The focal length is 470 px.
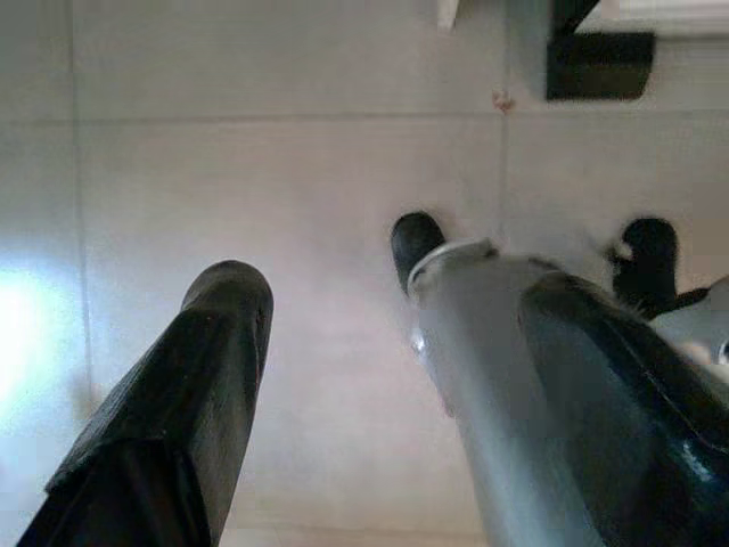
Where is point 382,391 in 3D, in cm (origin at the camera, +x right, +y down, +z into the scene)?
(1.8, 15.8, 60.6)

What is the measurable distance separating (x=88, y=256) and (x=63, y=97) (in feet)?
0.66

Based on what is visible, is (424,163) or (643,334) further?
(424,163)

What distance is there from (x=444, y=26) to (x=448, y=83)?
68 millimetres

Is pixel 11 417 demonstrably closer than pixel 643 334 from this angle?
No

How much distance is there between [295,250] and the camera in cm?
59.3

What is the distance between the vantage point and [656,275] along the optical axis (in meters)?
0.57

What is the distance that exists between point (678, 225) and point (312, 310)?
474mm

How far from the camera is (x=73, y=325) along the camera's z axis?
613mm

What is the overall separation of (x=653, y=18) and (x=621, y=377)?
22.42 inches

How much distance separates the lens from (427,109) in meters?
0.58

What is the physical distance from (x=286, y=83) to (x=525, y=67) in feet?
0.98

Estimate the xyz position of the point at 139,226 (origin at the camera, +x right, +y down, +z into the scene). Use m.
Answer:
(-0.296, -0.056, 0.598)

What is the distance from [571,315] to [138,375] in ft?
0.23

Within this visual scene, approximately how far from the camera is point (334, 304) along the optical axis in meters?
0.60

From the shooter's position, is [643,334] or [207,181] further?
[207,181]

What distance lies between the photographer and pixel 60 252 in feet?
1.99

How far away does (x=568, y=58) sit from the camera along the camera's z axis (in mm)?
544

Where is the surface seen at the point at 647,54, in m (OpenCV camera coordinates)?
(0.325, -0.251, 0.539)

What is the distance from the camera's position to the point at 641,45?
535 millimetres

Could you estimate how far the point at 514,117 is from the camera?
22.87 inches
